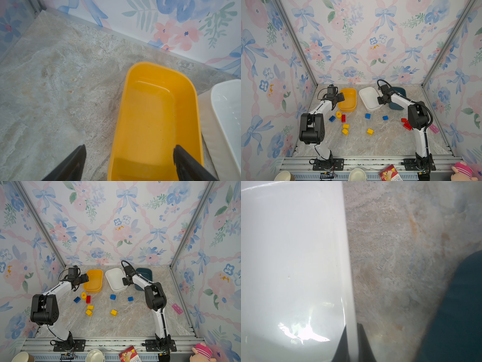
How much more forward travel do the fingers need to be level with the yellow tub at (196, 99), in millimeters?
131 mm
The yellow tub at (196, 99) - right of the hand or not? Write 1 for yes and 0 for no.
1
